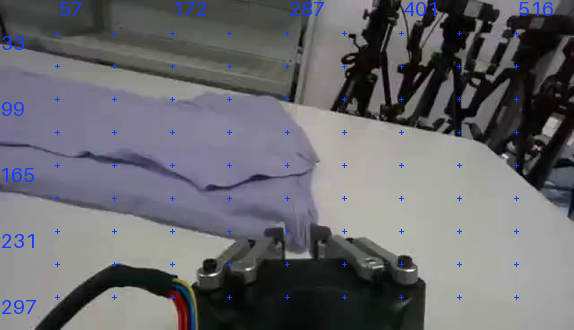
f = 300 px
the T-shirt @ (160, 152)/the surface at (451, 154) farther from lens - The surface at (451, 154).
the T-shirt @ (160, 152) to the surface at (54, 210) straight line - 133 millimetres.
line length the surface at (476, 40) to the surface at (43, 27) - 1581 millimetres.
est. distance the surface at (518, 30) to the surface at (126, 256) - 1431 millimetres.
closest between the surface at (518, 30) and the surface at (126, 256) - The surface at (126, 256).
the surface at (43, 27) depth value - 1054 millimetres.
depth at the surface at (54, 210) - 265 millimetres.
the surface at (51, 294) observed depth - 199 millimetres.
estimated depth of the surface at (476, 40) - 1099 millimetres.
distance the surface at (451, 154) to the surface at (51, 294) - 579 millimetres.
